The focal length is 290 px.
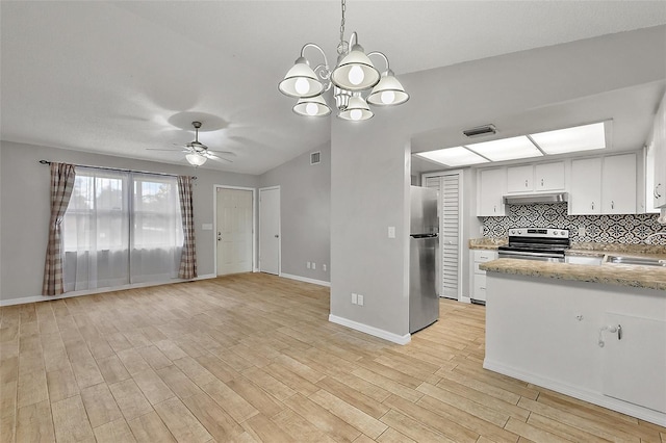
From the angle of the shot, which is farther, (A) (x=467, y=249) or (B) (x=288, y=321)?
(A) (x=467, y=249)

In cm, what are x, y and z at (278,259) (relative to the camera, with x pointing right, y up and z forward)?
(-128, -89, 688)

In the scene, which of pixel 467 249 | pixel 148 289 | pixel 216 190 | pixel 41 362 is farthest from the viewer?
pixel 216 190

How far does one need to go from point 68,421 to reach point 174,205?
4.67 meters

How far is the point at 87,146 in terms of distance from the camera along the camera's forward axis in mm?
4785

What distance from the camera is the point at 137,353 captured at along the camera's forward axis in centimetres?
288

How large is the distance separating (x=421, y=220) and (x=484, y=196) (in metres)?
1.88

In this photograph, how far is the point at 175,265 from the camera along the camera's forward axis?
238 inches

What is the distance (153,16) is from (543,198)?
16.1ft

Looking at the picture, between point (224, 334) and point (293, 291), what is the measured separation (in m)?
2.08

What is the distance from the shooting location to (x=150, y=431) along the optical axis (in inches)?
70.9

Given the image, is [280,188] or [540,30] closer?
[540,30]

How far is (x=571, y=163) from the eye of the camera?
3.98 meters

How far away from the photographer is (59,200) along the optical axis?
468cm

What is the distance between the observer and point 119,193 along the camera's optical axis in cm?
532

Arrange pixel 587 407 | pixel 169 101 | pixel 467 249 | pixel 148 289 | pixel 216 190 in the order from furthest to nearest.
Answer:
1. pixel 216 190
2. pixel 148 289
3. pixel 467 249
4. pixel 169 101
5. pixel 587 407

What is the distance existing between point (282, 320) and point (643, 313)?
11.0ft

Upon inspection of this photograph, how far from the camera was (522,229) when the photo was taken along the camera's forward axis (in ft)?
14.4

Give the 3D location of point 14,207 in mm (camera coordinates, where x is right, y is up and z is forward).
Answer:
(-4829, 213, 4438)

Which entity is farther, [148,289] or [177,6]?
[148,289]

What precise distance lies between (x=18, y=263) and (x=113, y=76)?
3580 millimetres

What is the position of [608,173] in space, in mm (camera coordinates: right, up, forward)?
(3531, 621, 3760)

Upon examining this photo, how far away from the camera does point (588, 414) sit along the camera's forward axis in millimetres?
1938
